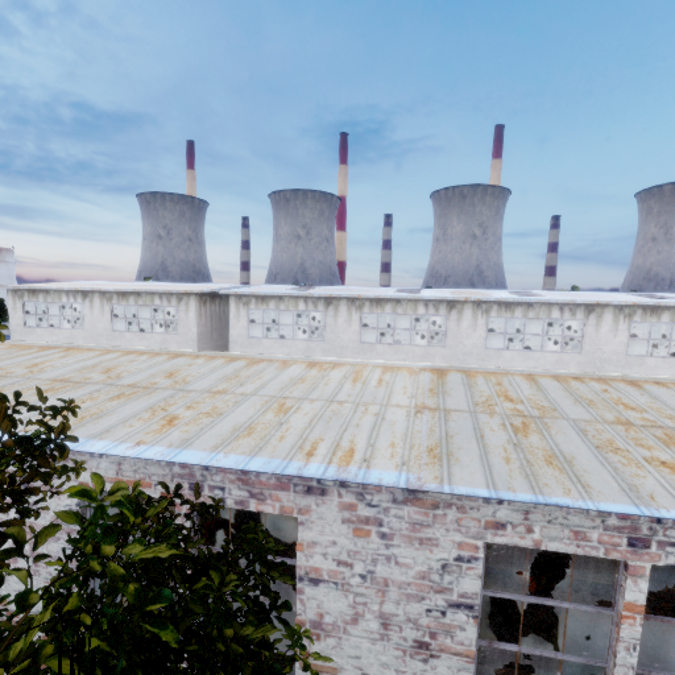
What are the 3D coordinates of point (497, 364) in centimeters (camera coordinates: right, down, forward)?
(1010, 179, 2644)

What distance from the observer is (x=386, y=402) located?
8527 millimetres

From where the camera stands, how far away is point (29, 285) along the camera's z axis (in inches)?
1345

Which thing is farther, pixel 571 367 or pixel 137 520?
pixel 571 367

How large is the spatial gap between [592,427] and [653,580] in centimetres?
766

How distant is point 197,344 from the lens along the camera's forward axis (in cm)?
3094

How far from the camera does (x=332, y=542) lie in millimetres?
5870

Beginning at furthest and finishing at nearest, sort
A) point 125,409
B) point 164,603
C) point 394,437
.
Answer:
point 125,409, point 394,437, point 164,603

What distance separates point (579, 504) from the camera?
4.97m

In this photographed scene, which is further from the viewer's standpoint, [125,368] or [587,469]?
[125,368]

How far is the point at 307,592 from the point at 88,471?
156 inches

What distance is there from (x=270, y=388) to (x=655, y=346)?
122 feet

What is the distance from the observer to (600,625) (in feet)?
30.8

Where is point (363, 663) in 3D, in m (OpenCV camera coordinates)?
(0.38, 4.81, 5.89)

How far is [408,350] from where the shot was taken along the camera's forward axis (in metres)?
27.6

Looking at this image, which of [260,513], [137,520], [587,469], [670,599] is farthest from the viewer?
[260,513]

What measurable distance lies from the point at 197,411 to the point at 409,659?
5.38m

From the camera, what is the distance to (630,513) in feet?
15.7

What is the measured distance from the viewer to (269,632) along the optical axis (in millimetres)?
2144

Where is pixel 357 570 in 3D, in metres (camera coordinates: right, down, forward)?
(0.29, 3.34, 5.82)

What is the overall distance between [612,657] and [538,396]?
4790mm

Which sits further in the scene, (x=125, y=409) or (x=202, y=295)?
(x=202, y=295)

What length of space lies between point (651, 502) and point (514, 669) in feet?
18.7
